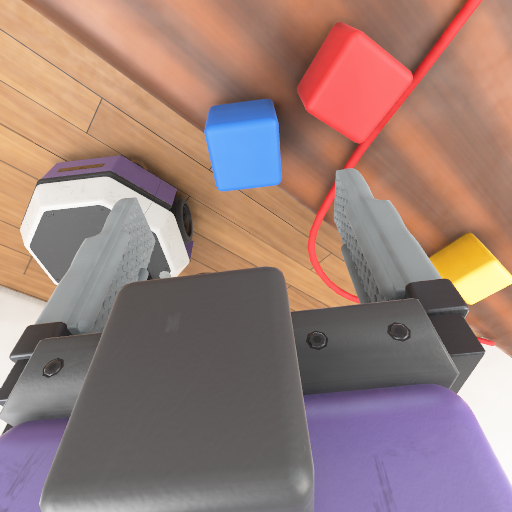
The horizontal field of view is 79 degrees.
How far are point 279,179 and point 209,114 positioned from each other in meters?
0.068

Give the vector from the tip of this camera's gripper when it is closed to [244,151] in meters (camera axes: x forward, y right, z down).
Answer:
(0.057, 0.001, -0.048)

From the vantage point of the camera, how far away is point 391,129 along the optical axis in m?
0.257

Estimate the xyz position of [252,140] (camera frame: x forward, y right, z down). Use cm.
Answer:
(20.9, -0.2, -7.8)

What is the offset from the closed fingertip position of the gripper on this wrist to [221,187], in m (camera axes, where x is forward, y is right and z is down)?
(0.075, -0.017, -0.027)

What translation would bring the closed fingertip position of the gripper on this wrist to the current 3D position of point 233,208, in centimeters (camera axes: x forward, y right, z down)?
(101.9, -7.7, -15.6)

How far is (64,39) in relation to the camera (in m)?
0.810

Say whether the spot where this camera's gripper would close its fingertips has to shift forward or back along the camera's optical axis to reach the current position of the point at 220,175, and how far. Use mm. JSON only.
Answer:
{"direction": "forward", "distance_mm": 69}

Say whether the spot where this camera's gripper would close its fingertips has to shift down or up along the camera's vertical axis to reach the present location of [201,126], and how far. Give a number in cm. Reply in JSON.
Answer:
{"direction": "up", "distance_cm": 8.3}

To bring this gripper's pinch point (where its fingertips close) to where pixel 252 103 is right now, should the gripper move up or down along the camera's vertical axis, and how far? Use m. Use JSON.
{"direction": "up", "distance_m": 0.088}

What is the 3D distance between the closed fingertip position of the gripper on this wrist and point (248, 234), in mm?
1107

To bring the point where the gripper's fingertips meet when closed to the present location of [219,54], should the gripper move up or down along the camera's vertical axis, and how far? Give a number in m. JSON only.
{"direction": "up", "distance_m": 0.117}

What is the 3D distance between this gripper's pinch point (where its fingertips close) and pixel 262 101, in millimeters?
117

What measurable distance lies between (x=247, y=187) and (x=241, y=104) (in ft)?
0.200

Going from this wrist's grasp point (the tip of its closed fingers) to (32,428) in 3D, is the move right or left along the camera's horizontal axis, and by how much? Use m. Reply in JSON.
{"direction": "left", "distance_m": 0.036}

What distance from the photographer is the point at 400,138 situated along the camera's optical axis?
0.263 meters

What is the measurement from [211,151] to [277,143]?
0.046 metres

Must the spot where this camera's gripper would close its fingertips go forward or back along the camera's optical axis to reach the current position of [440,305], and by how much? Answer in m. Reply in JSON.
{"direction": "back", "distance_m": 0.075}

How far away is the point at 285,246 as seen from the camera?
1311 mm

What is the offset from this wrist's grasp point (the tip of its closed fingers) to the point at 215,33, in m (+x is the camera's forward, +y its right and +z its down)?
(0.053, -0.019, -0.126)
